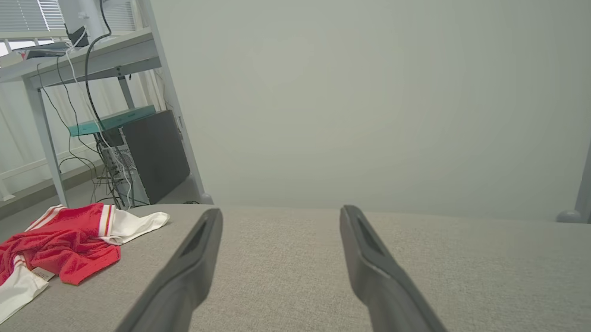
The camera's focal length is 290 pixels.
- depth of point (109, 127) (cm): 134.1
- point (351, 165) vs point (53, 308) closest: point (53, 308)
- point (449, 293) depth estimate (cm): 26.5
- estimated 3D distance, point (49, 177) to point (351, 165) (cm): 248.5
- point (449, 293) to point (177, 314) dist (cm): 27.3
- est. distance point (50, 269) to point (53, 308) (cm): 7.5
- viewer distance to point (49, 177) (cm): 213.9
- point (177, 314) distance from viewpoint (cm): 6.6
